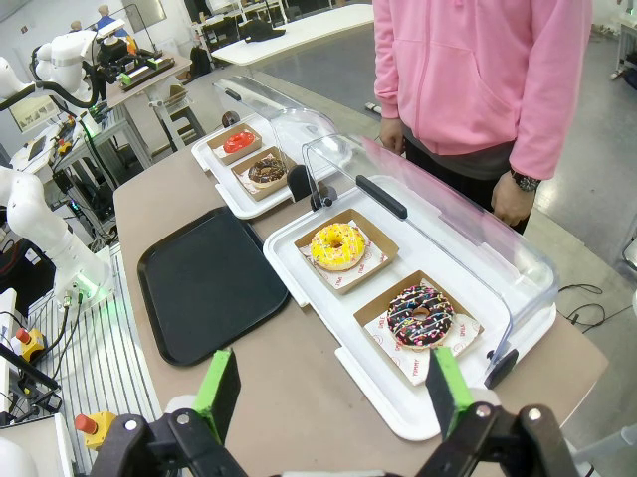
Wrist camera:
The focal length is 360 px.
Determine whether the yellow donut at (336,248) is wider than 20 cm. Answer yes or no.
no
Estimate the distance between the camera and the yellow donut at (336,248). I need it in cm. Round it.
62 cm
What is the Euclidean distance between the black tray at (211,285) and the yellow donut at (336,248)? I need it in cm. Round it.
25 cm
